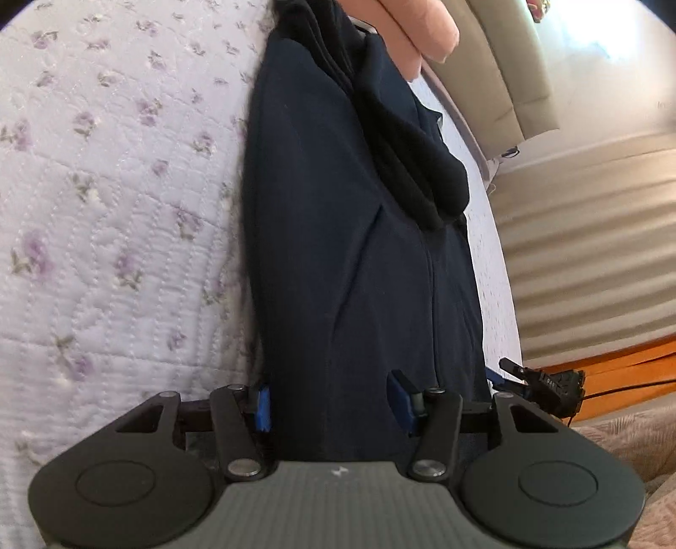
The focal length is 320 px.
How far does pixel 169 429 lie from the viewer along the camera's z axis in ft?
0.220

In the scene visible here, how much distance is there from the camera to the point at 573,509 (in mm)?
38

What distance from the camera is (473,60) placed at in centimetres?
94.6

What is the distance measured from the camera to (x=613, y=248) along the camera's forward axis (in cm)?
146.1

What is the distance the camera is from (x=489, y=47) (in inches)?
35.10

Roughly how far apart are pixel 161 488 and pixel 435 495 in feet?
0.174

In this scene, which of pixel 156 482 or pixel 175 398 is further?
pixel 175 398

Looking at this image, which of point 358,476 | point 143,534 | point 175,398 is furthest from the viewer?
point 175,398

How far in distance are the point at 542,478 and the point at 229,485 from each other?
6.5 cm

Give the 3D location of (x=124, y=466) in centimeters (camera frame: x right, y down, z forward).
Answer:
(-4.9, 3.6, 4.8)

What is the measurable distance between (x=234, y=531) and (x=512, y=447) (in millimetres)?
61

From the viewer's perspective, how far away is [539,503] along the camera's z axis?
0.138ft

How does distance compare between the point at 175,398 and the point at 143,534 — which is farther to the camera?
the point at 175,398

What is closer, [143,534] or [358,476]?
[143,534]

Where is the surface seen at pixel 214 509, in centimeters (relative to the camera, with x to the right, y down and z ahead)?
(-2.4, 3.8, 4.4)

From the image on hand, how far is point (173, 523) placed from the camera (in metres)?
0.038

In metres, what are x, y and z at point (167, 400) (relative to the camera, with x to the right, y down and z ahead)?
(-0.057, 0.031, 0.083)

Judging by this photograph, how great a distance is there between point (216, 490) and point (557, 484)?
6.9 centimetres

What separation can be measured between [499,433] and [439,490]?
2.9 centimetres

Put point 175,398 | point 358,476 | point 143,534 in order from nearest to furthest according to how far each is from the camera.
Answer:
1. point 143,534
2. point 358,476
3. point 175,398

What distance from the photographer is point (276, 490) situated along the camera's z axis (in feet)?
0.169

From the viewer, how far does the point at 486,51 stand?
0.907 meters
